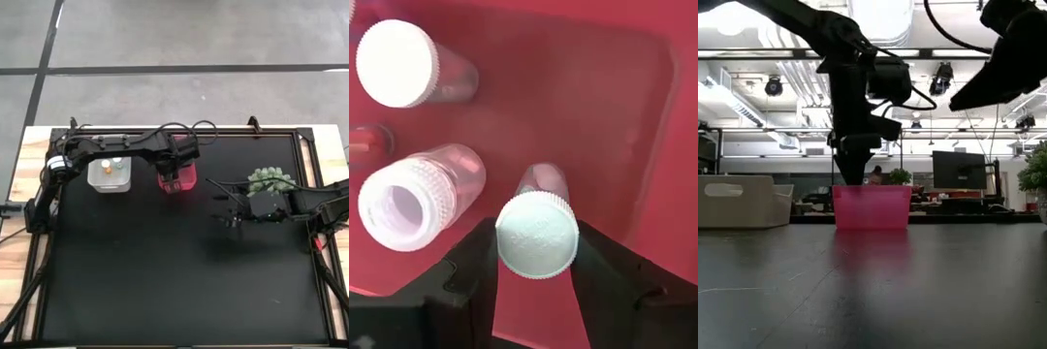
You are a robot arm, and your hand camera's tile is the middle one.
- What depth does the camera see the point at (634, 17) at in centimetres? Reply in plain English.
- Maybe 14.5 cm.
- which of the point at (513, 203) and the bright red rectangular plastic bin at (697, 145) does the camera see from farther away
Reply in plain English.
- The bright red rectangular plastic bin at (697, 145).
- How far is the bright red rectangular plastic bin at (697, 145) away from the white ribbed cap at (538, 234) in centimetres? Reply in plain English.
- 10.2 cm or so.
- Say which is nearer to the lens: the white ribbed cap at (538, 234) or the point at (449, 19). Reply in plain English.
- the white ribbed cap at (538, 234)
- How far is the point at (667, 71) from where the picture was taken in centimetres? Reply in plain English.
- Roughly 14.9 cm from the viewpoint.
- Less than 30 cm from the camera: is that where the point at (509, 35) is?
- yes
